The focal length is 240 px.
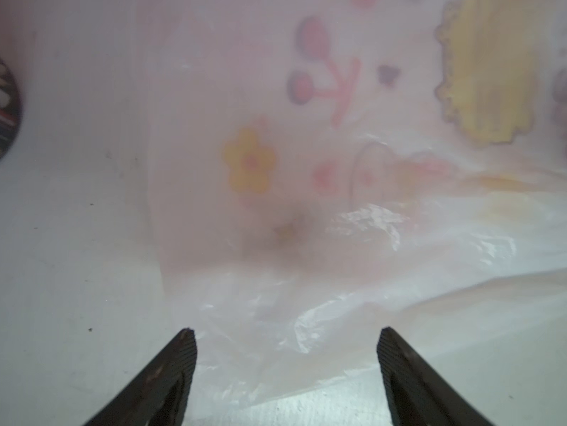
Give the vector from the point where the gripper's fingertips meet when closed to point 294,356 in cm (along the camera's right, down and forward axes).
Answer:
(0.6, 3.4, 5.3)

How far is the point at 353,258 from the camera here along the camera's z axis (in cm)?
15.1

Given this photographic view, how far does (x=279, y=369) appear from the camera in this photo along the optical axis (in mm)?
149

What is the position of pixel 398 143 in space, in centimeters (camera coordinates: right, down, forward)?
(7.5, -4.2, 15.4)

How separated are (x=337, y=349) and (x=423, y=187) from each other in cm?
11.2

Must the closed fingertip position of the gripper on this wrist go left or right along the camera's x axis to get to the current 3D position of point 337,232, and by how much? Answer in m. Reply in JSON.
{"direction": "right", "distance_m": 0.033}

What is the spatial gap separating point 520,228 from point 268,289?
0.554 feet

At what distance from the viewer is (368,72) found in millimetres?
155

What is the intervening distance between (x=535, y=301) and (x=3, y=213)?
33.8 centimetres

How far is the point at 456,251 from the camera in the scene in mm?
153

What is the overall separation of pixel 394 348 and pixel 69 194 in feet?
0.622

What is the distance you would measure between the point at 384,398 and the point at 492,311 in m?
0.087

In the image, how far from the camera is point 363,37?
0.155 m

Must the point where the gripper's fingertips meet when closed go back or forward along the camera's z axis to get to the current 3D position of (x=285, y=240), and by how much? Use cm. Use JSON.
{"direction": "forward", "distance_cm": 5.4}

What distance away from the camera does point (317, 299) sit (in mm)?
150

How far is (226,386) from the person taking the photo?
14.7 cm

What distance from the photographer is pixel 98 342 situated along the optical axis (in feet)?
0.477

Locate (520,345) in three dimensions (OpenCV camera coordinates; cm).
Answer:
(15.3, 8.0, 15.3)

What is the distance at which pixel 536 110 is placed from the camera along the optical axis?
0.159m

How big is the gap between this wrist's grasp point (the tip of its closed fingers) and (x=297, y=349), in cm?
6.2

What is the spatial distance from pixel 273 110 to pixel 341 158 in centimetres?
5.2

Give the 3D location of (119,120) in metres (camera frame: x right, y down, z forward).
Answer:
(-0.103, -0.054, 0.149)
